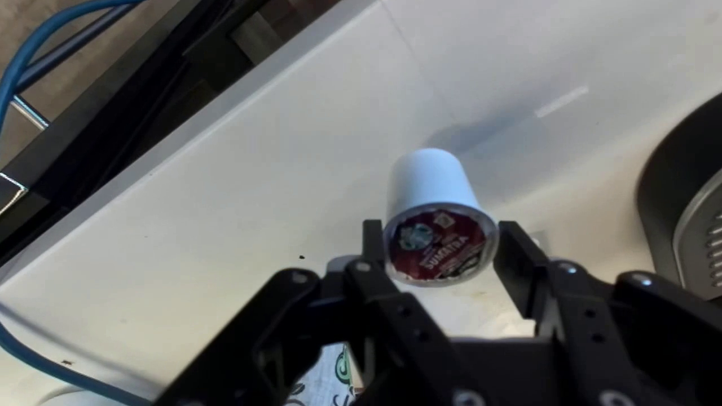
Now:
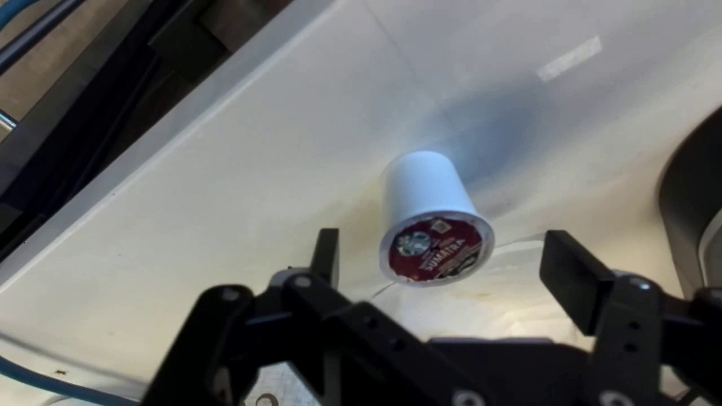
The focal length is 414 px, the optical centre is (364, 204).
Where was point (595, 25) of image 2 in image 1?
[578, 41]
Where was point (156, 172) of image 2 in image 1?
[193, 156]
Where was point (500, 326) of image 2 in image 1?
[494, 328]
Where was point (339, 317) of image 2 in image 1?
on the gripper
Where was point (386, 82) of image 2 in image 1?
[402, 82]
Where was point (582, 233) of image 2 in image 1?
[571, 235]
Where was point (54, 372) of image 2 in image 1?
[61, 361]
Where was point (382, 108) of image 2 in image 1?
[398, 105]
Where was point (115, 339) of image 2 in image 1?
[127, 327]
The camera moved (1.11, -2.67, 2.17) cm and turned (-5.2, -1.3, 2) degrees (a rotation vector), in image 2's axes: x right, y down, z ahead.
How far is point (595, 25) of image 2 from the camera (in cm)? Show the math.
Same point in image 1: (578, 41)
Lens distortion: small
Corrected for the turn = (578, 41) rotated by (5.2, 1.3, -2) degrees = (593, -15)
Shift in y = -15 - 25 = -40 px
Pixels from centre = -15 - 204 = -219 px
Depth = (focal length × move down - pixels from centre × move ahead) / shift = (414 × (-2.67) - (-219) × 2.17) / (-40) = (-1105.38 - (-475.23)) / (-40) = -630.15 / (-40) = 15.8 cm
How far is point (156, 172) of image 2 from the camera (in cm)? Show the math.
Same point in image 1: (193, 156)
Lens distortion: small
Corrected for the turn = (193, 156) rotated by (5.2, 1.3, -2) degrees = (199, 124)
Shift in y = 124 - 172 = -48 px
Pixels from centre = 124 - 204 = -80 px
Depth = (focal length × move down - pixels from centre × move ahead) / shift = (414 × (-2.67) - (-80) × 2.17) / (-48) = (-1105.38 - (-173.6)) / (-48) = -931.78 / (-48) = 19.4 cm
